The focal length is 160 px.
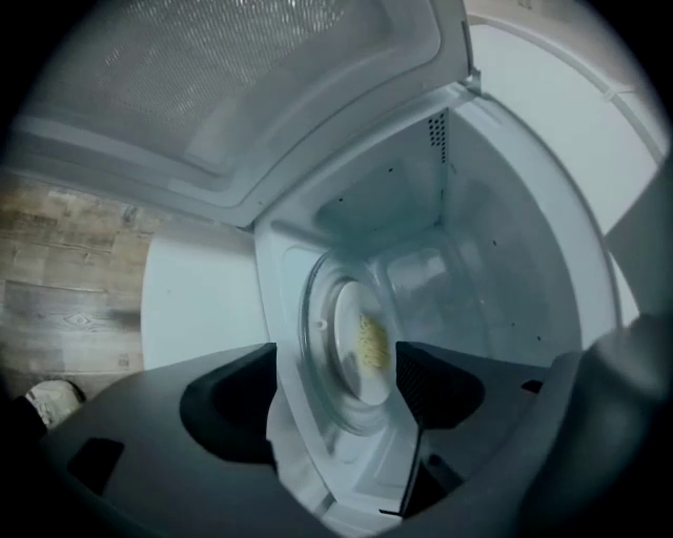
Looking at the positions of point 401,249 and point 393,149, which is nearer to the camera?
point 393,149

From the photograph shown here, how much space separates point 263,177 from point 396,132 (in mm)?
103

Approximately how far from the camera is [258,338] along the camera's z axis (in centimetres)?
14.2

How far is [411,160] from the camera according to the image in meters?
0.128

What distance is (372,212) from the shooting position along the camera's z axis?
0.706 feet

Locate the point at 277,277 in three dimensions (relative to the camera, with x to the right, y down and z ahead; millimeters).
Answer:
(-54, 9, 136)

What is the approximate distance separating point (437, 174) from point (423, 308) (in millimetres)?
266

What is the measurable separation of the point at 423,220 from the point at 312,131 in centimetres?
25.6

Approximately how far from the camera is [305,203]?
140 mm

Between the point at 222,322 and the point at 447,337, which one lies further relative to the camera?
the point at 447,337

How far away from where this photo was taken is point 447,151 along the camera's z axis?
0.367ft

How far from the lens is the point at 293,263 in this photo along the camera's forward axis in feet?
0.528

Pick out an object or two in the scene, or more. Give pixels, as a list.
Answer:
- glass turntable [315, 315]
- white plate [352, 361]

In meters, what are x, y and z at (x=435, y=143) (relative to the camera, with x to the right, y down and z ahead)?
(0.083, -0.107, 0.102)

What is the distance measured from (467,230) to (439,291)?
0.458 feet

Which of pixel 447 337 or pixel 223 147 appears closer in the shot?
pixel 223 147

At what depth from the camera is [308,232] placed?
0.189 m

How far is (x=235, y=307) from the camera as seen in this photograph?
13.6 centimetres
